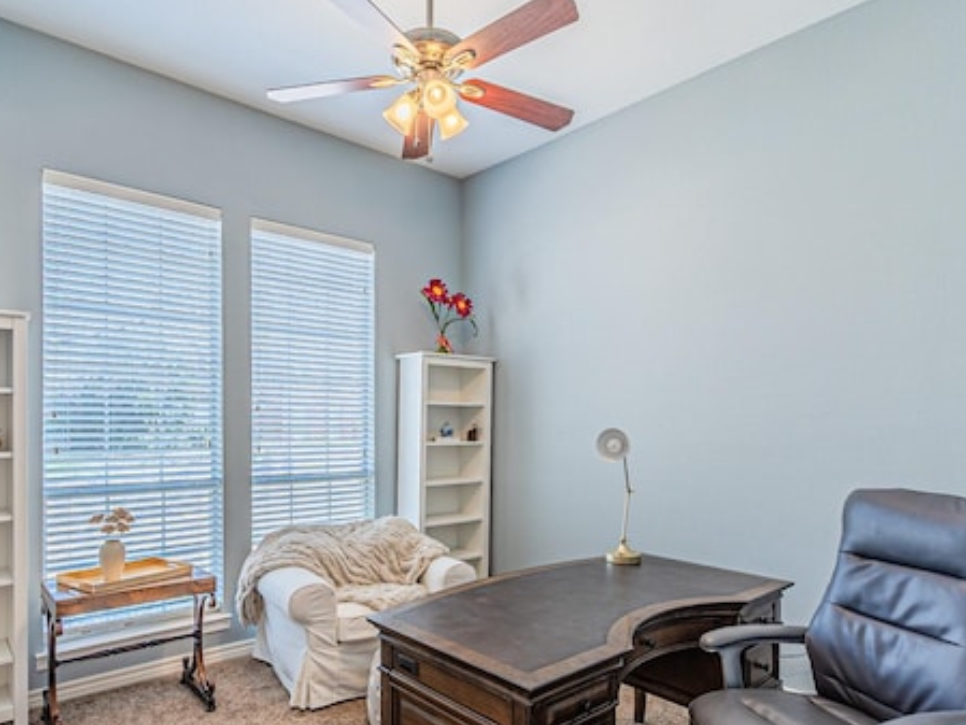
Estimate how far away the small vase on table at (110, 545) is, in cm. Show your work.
Opposite edges: (101, 512), (116, 581)
Real size: about 31.0 cm
Apparent size = sqrt((116 - 101)^2 + (581 - 512)^2) = 71 px
Focal length: about 630 px
Depth = focal length * real size / apparent size = 630 * 31.0 / 71 = 275.1 cm
